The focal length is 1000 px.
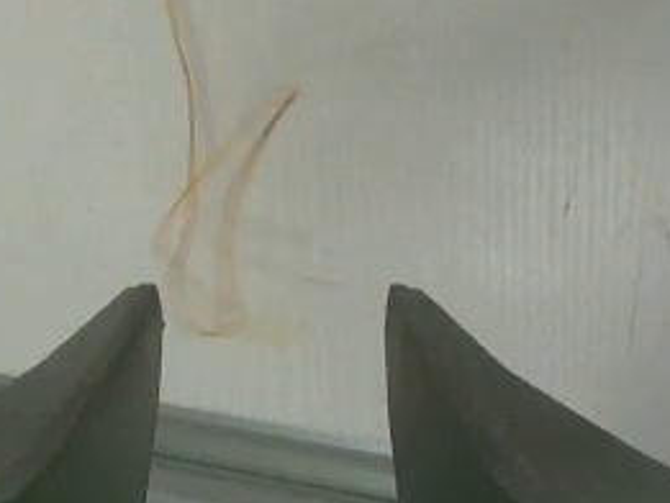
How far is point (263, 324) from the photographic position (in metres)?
0.344

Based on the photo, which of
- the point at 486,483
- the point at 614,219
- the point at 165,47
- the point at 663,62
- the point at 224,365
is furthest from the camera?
the point at 224,365

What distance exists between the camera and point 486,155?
29.7cm

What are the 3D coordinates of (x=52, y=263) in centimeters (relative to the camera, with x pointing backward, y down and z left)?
(-36.2, 0.4, 10.4)

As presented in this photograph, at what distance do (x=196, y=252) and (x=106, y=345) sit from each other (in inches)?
9.02

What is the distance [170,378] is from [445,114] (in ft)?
0.476

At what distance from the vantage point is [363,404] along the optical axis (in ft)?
1.129

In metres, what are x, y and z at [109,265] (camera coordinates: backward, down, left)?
(-0.355, 0.005, 0.082)

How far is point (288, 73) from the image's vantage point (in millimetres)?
306

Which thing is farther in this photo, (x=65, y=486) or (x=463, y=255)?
(x=463, y=255)

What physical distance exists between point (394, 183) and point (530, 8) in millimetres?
67

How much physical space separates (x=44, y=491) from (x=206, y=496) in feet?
1.041

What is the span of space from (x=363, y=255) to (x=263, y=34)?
77 mm

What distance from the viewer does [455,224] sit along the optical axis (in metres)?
0.309

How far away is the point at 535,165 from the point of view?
0.294 metres

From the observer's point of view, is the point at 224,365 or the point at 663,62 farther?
the point at 224,365

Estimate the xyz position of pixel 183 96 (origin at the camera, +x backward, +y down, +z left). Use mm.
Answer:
(-320, -51, 50)

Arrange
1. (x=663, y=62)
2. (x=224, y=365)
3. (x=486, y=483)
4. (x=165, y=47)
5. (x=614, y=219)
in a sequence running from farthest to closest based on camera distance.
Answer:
(x=224, y=365)
(x=165, y=47)
(x=614, y=219)
(x=663, y=62)
(x=486, y=483)

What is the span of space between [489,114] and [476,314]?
0.214 ft

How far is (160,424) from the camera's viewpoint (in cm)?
37.7

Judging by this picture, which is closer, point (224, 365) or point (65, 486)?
point (65, 486)

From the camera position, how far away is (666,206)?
28.7 centimetres

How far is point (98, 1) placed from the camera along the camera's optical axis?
1.035 feet
